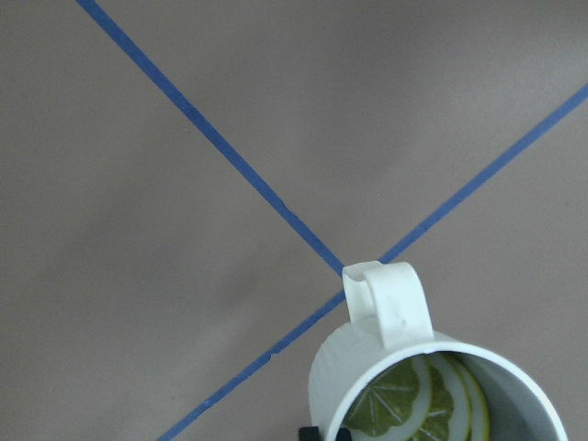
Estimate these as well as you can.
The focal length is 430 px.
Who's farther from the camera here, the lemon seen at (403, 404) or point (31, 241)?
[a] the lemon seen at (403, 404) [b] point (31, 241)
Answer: b
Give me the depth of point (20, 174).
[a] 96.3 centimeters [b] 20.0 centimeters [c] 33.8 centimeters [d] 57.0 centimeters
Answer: c
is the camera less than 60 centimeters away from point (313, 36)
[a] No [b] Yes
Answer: b
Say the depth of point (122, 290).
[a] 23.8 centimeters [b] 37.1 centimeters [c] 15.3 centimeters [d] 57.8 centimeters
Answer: b
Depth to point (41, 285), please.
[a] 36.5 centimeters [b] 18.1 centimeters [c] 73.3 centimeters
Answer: a
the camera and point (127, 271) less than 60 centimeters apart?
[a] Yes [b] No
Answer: a
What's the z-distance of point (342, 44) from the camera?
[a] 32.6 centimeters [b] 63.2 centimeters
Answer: a
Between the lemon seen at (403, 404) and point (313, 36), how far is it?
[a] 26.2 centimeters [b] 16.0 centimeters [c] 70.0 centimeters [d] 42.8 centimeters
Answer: a
